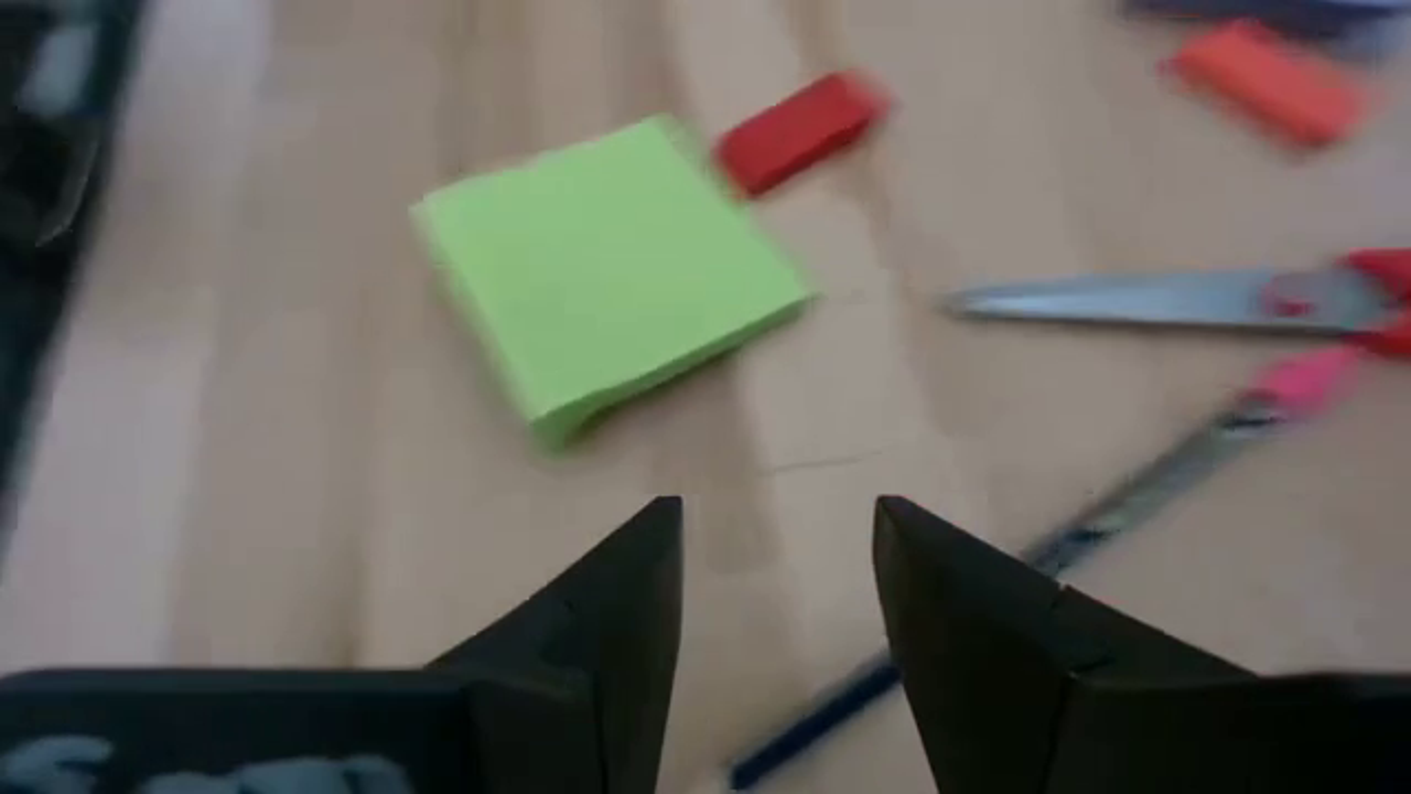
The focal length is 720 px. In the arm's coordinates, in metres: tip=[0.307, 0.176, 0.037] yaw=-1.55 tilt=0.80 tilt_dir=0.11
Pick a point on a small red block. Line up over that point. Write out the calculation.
Small red block: pixel (821, 120)
Going straight down, the gripper lands at: (777, 586)
Offset right in the image ≈ 0.018 m
Offset up in the image ≈ 0.129 m
Image right, in the arm's axes = (cos(yaw), sin(yaw)) = (cos(-1.55), sin(-1.55)) = (0.021, -1.000)
Image up, in the arm's axes = (-sin(yaw), cos(yaw)) = (1.000, 0.021)
Move = offset right × image right + offset up × image up = 0.018 × (0.021, -1.000) + 0.129 × (1.000, 0.021) = (0.129, -0.015) m
Goal = tip + move = (0.307, 0.176) + (0.129, -0.015) = (0.436, 0.161) m
Distance to move = √(0.129² + (-0.015)²) = 0.130 m
Lined up to begin with (within 0.02 m)? 0.130 ≥ 0.02, so no
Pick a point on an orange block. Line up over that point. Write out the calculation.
Orange block: pixel (1282, 80)
Going straight down, the gripper lands at: (777, 586)
Offset right in the image ≈ 0.148 m
Offset up in the image ≈ 0.137 m
Image right, in the arm's axes = (cos(yaw), sin(yaw)) = (cos(-1.55), sin(-1.55)) = (0.021, -1.000)
Image up, in the arm's axes = (-sin(yaw), cos(yaw)) = (1.000, 0.021)
Move = offset right × image right + offset up × image up = 0.148 × (0.021, -1.000) + 0.137 × (1.000, 0.021) = (0.140, -0.145) m
Goal = tip + move = (0.307, 0.176) + (0.140, -0.145) = (0.447, 0.031) m
Distance to move = √(0.140² + (-0.145)²) = 0.202 m
Lined up to begin with (within 0.02 m)? 0.202 ≥ 0.02, so no
